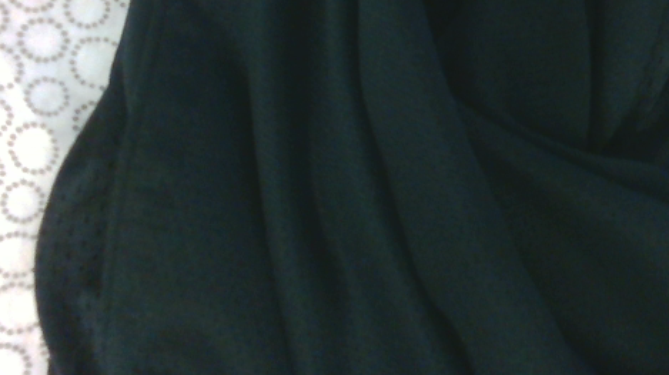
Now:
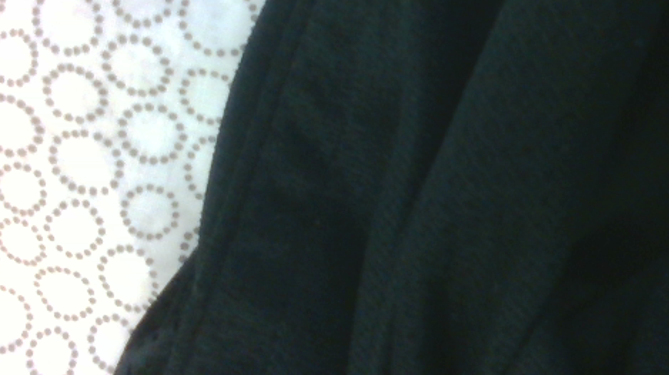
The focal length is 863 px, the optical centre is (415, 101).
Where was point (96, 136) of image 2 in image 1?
[1, 46]
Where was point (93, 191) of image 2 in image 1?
[0, 87]
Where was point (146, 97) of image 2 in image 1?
[38, 13]
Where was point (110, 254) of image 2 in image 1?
[18, 131]
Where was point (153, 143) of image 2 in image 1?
[44, 47]
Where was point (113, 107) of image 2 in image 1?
[13, 23]
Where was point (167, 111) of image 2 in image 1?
[54, 22]
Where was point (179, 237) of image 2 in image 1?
[70, 112]
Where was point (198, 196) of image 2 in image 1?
[82, 81]
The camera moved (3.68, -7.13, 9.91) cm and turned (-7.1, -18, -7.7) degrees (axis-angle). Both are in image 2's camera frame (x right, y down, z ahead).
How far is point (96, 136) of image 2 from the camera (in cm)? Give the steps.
Match in image 1: (1, 46)
Lens distortion: small
With the camera's turn undone = (1, 46) rotated by (7.1, 18, 7.7) degrees = (311, -87)
Disparity in y = -87 - 136 = -223 px
Pixels from centre = -87 - 101 = -188 px
Depth = (focal length * move down - pixels from centre * move ahead) / disparity = (863 * (-7.13) - (-188) * 9.91) / (-223) = (-6153.19 - (-1863.08)) / (-223) = -4290.11 / (-223) = 19.2 cm
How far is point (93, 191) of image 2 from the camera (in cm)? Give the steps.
Match in image 1: (0, 87)
Lens distortion: small
With the camera's turn undone = (0, 87) rotated by (7.1, 18, 7.7) degrees = (307, -49)
Disparity in y = -49 - 191 = -240 px
Pixels from centre = -49 - 101 = -150 px
Depth = (focal length * move down - pixels from centre * move ahead) / disparity = (863 * (-7.13) - (-150) * 9.91) / (-240) = (-6153.19 - (-1486.5)) / (-240) = -4666.69 / (-240) = 19.4 cm
